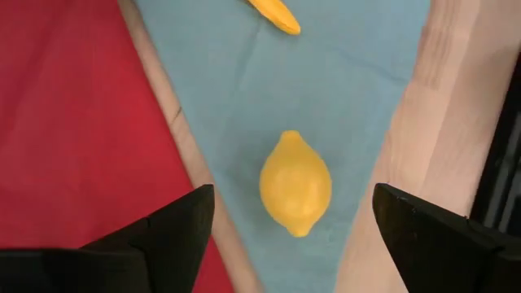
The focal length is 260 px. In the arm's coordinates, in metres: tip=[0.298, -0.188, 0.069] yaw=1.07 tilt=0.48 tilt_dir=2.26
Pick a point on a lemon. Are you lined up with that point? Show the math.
Lemon: at (295, 183)
Spot straight below the gripper: (267, 189)
Offset right in the image ≈ 0.015 m
Offset up in the image ≈ 0.004 m
Image right, in the arm's axes = (cos(yaw), sin(yaw)) = (cos(1.07), sin(1.07)) = (0.480, 0.877)
Image up, in the arm's axes = (-sin(yaw), cos(yaw)) = (-0.877, 0.480)
Move = offset right · image right + offset up · image up = 0.015 · (0.480, 0.877) + 0.004 · (-0.877, 0.480) = (0.004, 0.015) m
New position = tip + move = (0.298, -0.188) + (0.004, 0.015) = (0.302, -0.173) m
Distance to move = √(0.004² + 0.015²) = 0.016 m
Lined up (within 0.02 m)? 0.016 < 0.02, so yes
